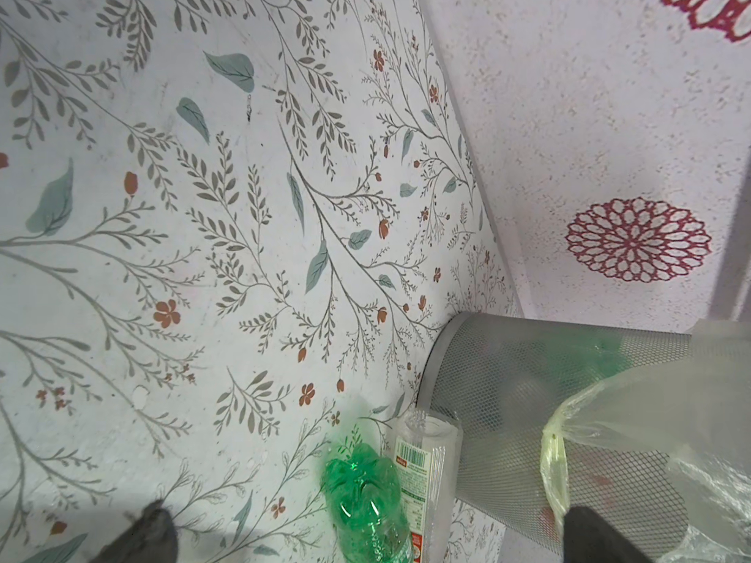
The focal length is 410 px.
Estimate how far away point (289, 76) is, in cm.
26.6
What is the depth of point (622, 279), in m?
0.637
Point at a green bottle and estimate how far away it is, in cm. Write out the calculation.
Pixel: (362, 488)
Endpoints: (337, 536), (404, 514)
Span in the image = √((404 - 337)² + (536 - 514)²) = 71 px
True span ≈ 5.6 cm
Distance from the camera = focal length · true span / span in the image = 410 · 5.6 / 71 = 32.3 cm
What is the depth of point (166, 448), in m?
0.230
